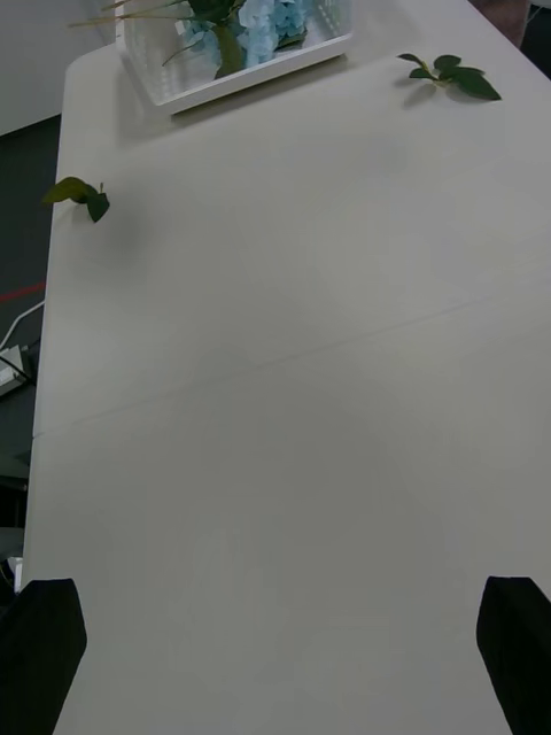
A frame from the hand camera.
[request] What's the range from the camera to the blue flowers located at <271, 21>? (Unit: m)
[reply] ~0.709 meters
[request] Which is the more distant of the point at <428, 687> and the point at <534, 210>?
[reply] The point at <534, 210>
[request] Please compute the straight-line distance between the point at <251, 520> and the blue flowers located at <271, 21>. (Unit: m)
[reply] ~0.754 meters
